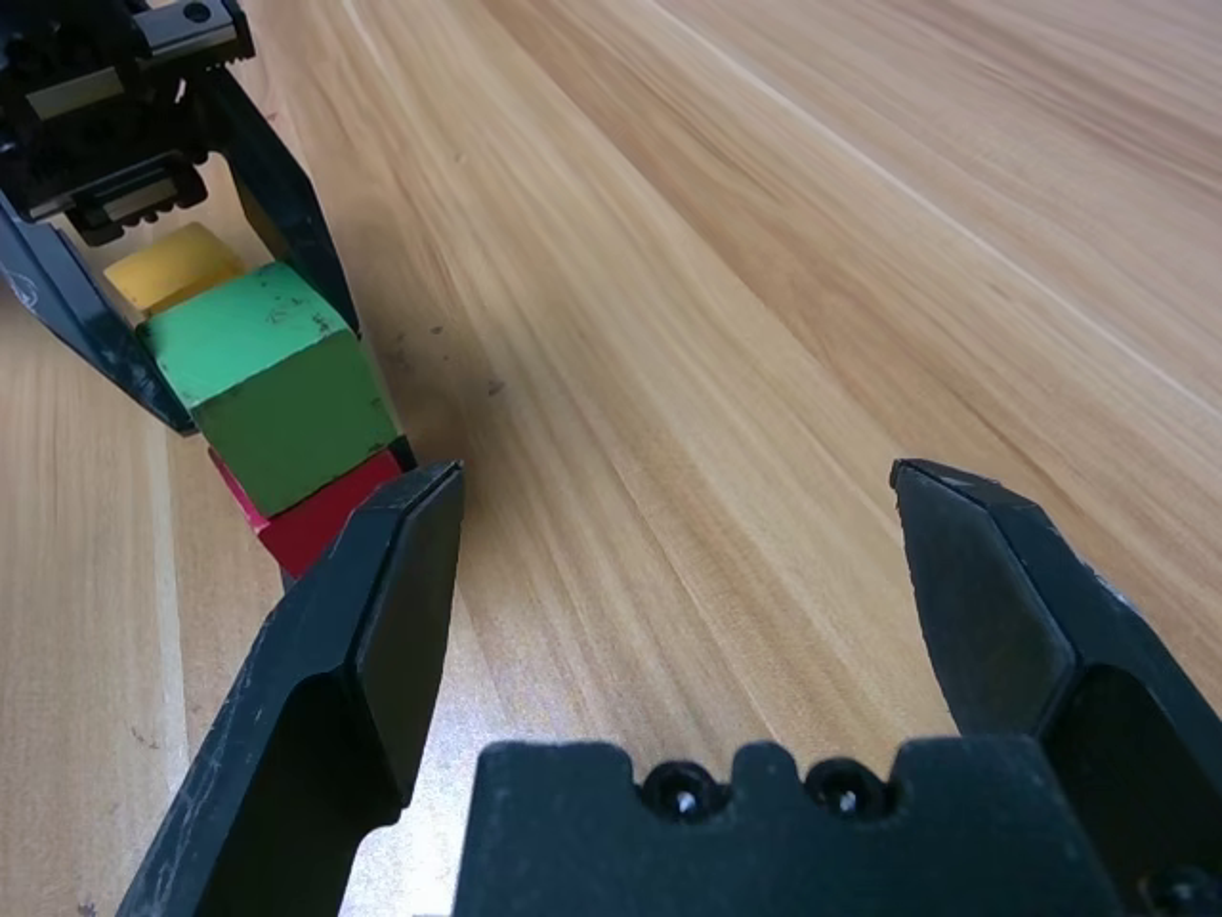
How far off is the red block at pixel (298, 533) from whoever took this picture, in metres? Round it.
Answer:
Somewhere near 0.20 m.
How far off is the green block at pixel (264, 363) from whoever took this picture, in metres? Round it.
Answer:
Somewhere near 0.17 m.
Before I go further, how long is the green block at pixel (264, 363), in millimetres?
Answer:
I'd put the green block at pixel (264, 363) at 57 mm.
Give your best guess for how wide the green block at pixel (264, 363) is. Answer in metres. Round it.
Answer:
Looks like 0.04 m.
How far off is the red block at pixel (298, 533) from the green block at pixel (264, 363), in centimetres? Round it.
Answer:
About 5 cm apart.
